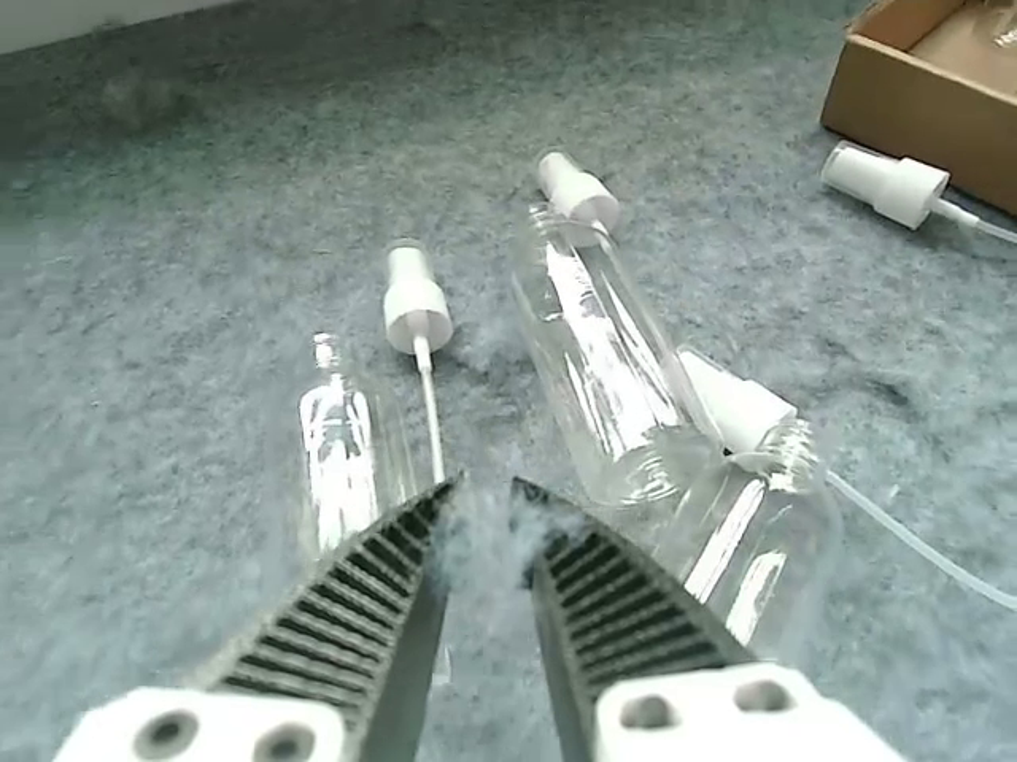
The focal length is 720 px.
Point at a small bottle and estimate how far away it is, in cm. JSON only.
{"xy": [358, 459], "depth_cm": 23.3}
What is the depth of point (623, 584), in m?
0.10
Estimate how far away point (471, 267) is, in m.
0.28
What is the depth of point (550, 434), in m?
0.24
